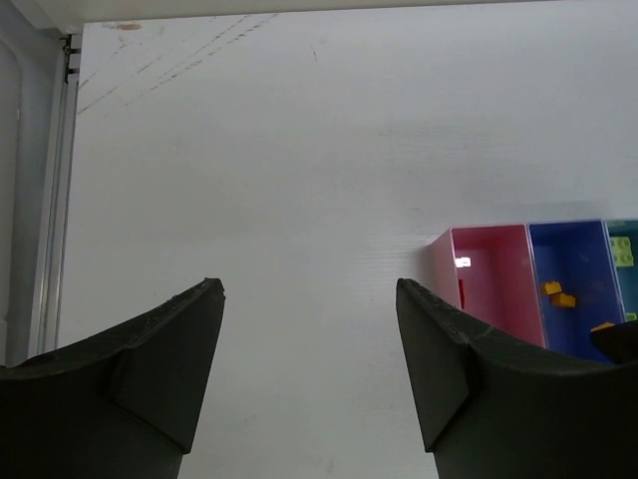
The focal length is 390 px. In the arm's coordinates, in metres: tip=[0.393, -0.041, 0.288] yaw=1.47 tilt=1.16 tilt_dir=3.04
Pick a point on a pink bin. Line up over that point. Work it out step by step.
Pink bin: pixel (483, 266)
Where the gripper would land: (315, 328)
Offset right in the image ~ 0.183 m
Offset up in the image ~ 0.066 m
Image right, in the arm's axes = (cos(yaw), sin(yaw)) = (cos(1.47), sin(1.47)) = (0.101, 0.995)
Image up, in the arm's axes = (-sin(yaw), cos(yaw)) = (-0.995, 0.101)
Move = offset right * image right + offset up * image up = 0.183 * (0.101, 0.995) + 0.066 * (-0.995, 0.101) = (-0.047, 0.189) m
New position = tip + move = (0.393, -0.041) + (-0.047, 0.189) = (0.346, 0.148) m
Distance to move = sqrt((-0.047)**2 + 0.189**2) = 0.195 m
Already lined up (within 0.02 m)? 0.195 >= 0.02, so no
